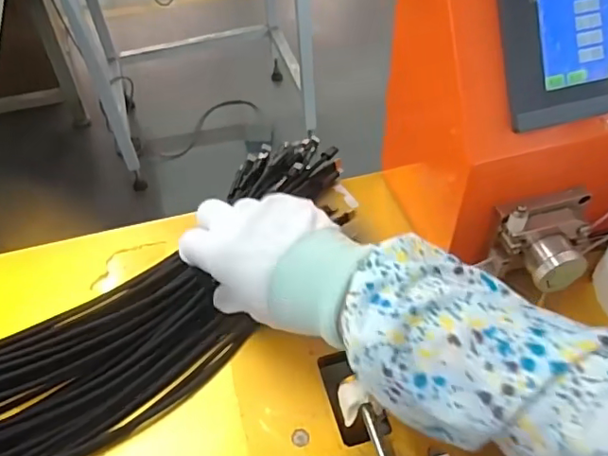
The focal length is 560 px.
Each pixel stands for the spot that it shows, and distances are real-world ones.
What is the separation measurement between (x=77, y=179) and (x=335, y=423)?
1342mm

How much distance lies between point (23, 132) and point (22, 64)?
18.0 cm

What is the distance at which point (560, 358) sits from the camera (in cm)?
22.7

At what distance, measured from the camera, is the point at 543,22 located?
0.31 m

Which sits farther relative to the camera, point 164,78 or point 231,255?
point 164,78

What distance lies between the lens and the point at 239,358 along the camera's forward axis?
36.1cm

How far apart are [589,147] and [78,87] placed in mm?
1542

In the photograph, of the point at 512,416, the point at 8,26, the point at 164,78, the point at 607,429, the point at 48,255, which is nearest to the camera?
the point at 607,429

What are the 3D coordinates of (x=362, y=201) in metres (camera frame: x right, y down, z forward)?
(0.047, -0.022, 0.450)

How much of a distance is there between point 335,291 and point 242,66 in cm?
171.4

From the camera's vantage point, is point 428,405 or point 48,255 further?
point 48,255

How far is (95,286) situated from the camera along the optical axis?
0.41m

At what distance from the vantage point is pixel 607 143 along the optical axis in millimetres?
342

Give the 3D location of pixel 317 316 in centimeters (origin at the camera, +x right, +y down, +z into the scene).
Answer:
(0.7, 4.6, 29.2)

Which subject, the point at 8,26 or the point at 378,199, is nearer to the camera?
the point at 378,199

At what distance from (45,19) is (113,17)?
2.604 ft

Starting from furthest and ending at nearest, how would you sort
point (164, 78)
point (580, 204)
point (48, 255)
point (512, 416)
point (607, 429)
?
point (164, 78), point (48, 255), point (580, 204), point (512, 416), point (607, 429)

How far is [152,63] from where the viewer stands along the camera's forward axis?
178.4cm

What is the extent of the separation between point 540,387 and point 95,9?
156.8cm

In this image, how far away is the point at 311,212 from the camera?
332mm

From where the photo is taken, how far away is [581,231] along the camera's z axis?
36.2 cm

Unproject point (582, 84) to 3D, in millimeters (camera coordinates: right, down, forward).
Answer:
(160, -82, 319)

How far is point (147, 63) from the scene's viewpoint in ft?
5.84
